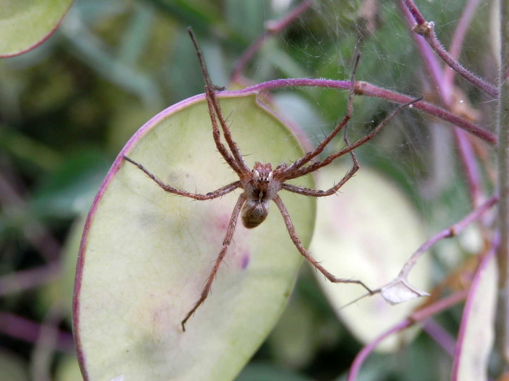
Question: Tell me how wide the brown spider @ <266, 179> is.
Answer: 0.04 m.

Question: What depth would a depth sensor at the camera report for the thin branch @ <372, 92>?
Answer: 0.07 m.

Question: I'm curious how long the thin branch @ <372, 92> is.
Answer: 0.03 m.

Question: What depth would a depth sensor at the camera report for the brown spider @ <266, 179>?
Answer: 0.09 m.

